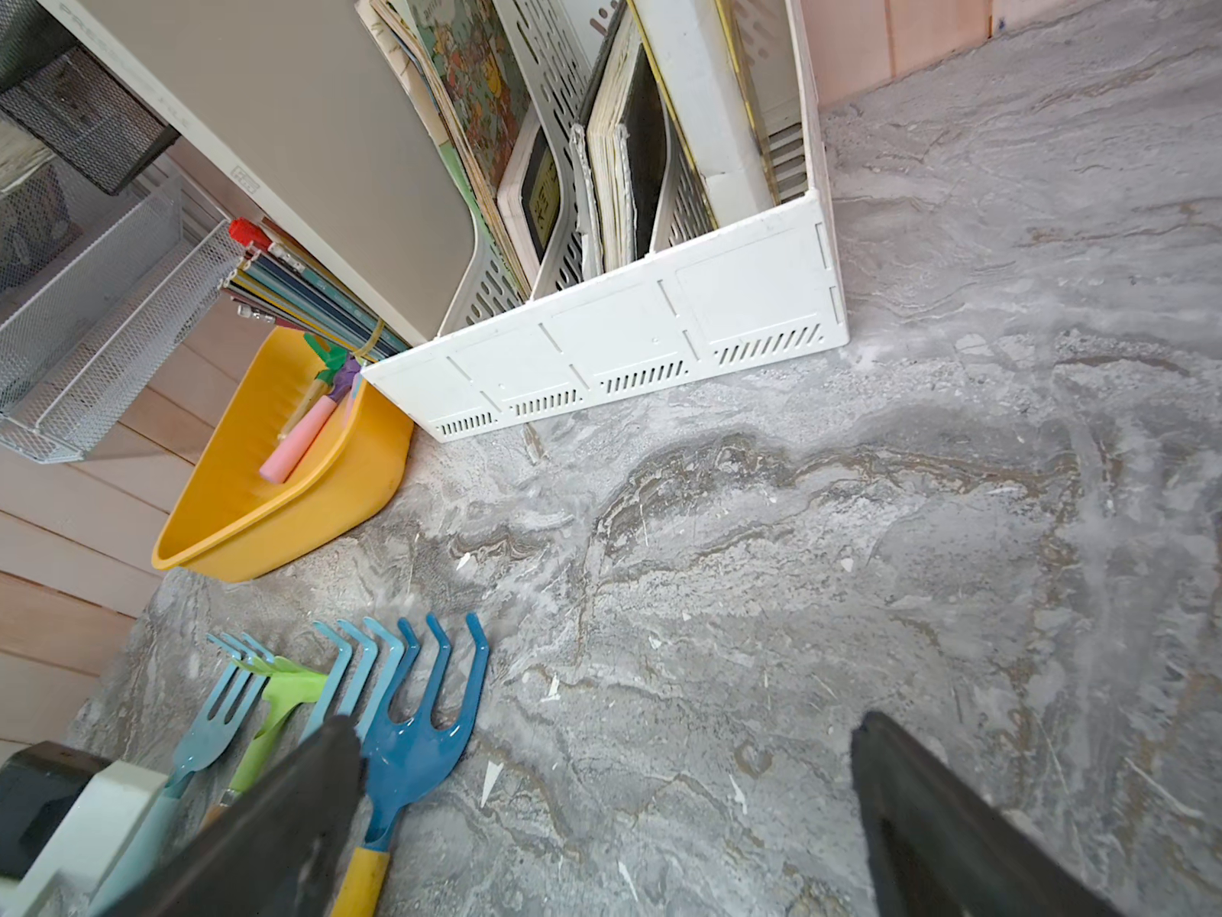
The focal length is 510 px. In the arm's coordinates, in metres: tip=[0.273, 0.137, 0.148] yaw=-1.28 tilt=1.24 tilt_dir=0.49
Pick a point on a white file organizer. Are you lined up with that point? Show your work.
White file organizer: at (734, 300)
Going straight down, the gripper lands at: (806, 839)
Error right in the picture ≈ 0.030 m, after correcting for the viewing angle (in raw pixels, the point is left of the landing spot)
Error up in the picture ≈ 0.221 m
Picture right, in the arm's axes = (cos(yaw), sin(yaw)) = (cos(-1.28), sin(-1.28)) = (0.287, -0.958)
Picture up, in the arm's axes = (-sin(yaw), cos(yaw)) = (0.958, 0.287)
Move = error right · picture right + error up · picture up = 0.030 · (0.287, -0.958) + 0.221 · (0.958, 0.287) = (0.220, 0.035) m
New position = tip + move = (0.273, 0.137) + (0.220, 0.035) = (0.493, 0.172) m
Distance to move = √(0.220² + 0.035²) = 0.223 m
Lined up (within 0.02 m)? 0.223 ≥ 0.02, so no
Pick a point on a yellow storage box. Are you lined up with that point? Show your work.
Yellow storage box: at (245, 523)
Going straight down, the gripper lands at: (806, 839)
Error right in the picture ≈ -0.363 m
Error up in the picture ≈ 0.197 m
Picture right, in the arm's axes = (cos(yaw), sin(yaw)) = (cos(-1.28), sin(-1.28)) = (0.287, -0.958)
Picture up, in the arm's axes = (-sin(yaw), cos(yaw)) = (0.958, 0.287)
Move = error right · picture right + error up · picture up = -0.363 · (0.287, -0.958) + 0.197 · (0.958, 0.287) = (0.085, 0.404) m
New position = tip + move = (0.273, 0.137) + (0.085, 0.404) = (0.358, 0.541) m
Distance to move = √(0.085² + 0.404²) = 0.413 m
Lined up (within 0.02 m)? 0.413 ≥ 0.02, so no
